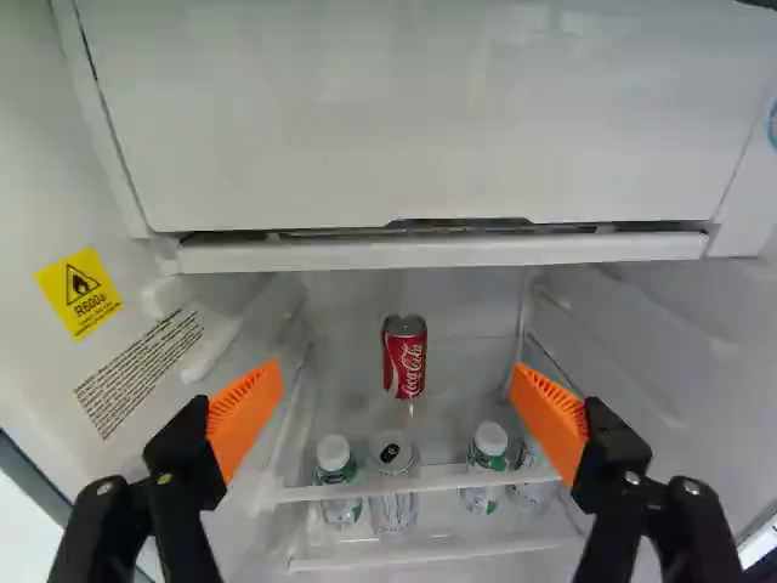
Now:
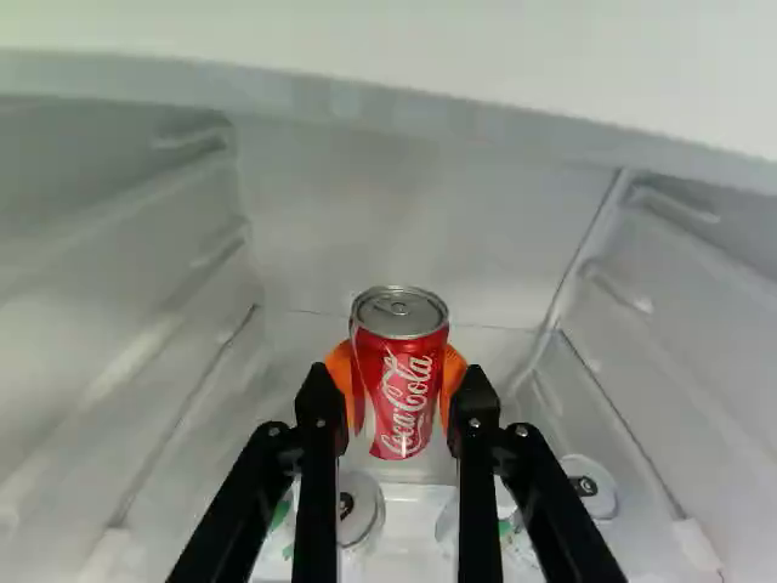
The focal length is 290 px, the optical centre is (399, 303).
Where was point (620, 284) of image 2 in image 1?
[553, 294]
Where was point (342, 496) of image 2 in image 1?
[392, 446]
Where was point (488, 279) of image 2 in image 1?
[469, 303]
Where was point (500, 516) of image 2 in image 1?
[495, 453]
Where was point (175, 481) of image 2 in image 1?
[285, 452]
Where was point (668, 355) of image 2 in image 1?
[583, 333]
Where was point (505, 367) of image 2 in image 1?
[496, 368]
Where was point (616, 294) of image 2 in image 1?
[552, 300]
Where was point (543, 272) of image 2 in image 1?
[506, 293]
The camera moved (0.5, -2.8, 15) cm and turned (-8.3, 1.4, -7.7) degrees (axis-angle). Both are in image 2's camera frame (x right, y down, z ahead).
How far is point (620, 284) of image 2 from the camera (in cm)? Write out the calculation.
Match in image 1: (553, 294)
Lens distortion: small
Corrected for the turn = (553, 294) rotated by (8.3, -1.4, 7.7) degrees = (548, 272)
Parallax in x = 548 − 620 = -72 px
Pixels from centre = 548 − 399 = 149 px
Depth = (focal length × move right − pixels from centre × move ahead) / parallax = (290 × 0.5 − 149 × 15) / (-72) = (145 − 2235) / (-72) = -2090 / (-72) = 29.0 cm
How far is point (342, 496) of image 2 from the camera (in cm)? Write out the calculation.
Match in image 1: (392, 446)
Lens distortion: small
Corrected for the turn = (392, 446) rotated by (8.3, -1.4, 7.7) degrees = (370, 395)
Parallax in y = 395 − 496 = -101 px
Pixels from centre = 395 − 303 = 92 px
Depth = (focal length × move down − pixels from centre × move ahead) / parallax = (290 × (-2.8) − 92 × 15) / (-101) = (-812 − 1380) / (-101) = -2192 / (-101) = 21.7 cm
